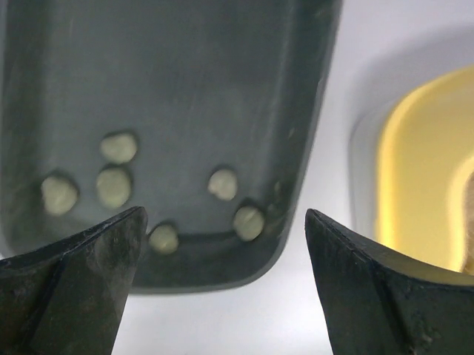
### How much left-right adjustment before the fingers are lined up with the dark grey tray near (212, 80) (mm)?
left: 28 mm

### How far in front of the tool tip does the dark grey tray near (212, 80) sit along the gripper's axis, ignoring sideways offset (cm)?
around 18.9 cm

